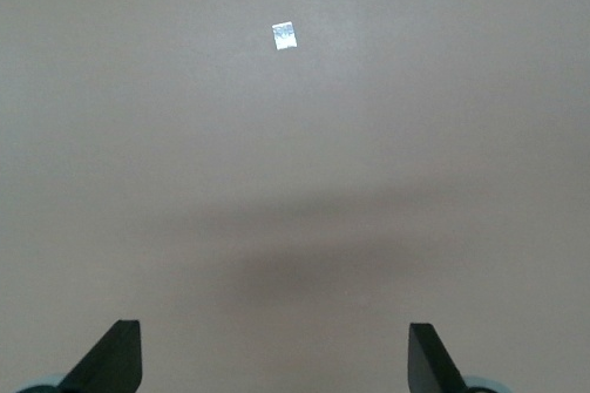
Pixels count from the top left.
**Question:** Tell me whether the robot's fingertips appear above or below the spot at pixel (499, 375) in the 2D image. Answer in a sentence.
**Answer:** In the 2D image, the robot's fingertips are above the spot at pixel (499, 375).

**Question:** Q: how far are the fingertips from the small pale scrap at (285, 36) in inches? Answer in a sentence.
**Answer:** From the fingertips, the distance to the small pale scrap at (285, 36) comes to 17.4in.

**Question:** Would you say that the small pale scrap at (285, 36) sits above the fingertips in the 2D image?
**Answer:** Yes.

